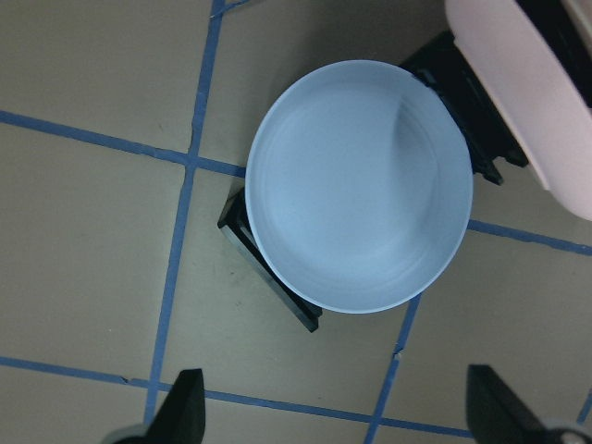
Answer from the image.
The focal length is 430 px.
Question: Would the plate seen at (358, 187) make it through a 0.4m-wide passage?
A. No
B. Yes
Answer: B

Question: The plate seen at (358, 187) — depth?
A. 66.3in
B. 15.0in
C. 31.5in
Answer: B

